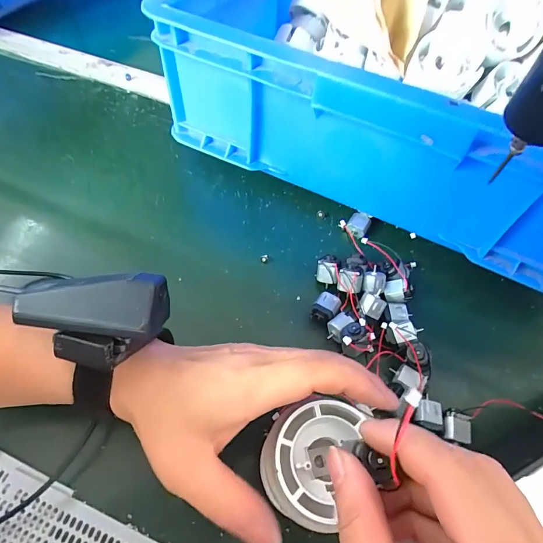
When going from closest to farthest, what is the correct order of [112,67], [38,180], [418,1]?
1. [418,1]
2. [38,180]
3. [112,67]

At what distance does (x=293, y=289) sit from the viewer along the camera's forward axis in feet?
1.046

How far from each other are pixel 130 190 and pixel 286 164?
6.28 inches

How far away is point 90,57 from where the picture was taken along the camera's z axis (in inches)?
18.17

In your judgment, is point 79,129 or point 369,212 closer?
point 369,212

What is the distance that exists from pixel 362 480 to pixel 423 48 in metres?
0.311

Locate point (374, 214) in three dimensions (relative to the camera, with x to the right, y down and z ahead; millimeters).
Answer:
(96, -53, 337)

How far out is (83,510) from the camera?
0.230 m

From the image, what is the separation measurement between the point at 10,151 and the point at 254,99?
27.8 cm

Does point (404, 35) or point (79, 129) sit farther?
point (79, 129)

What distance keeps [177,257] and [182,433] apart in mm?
181

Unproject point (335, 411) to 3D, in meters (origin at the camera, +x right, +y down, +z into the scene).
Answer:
(0.033, 0.073, 0.190)

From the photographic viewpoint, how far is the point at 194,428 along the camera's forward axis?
0.171 metres

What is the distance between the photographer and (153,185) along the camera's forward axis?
367mm

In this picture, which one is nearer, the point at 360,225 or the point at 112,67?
the point at 360,225

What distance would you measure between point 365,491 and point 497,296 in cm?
26.3

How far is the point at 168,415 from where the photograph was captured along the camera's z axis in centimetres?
17.8

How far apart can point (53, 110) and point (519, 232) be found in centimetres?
48.9

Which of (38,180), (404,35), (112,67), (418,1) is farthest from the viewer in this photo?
(112,67)

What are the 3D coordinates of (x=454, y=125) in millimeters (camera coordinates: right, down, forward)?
(112, -89, 222)

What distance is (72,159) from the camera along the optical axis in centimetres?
38.3

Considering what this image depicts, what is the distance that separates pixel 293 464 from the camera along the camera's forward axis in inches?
6.96

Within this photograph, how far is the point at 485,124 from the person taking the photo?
0.216 meters
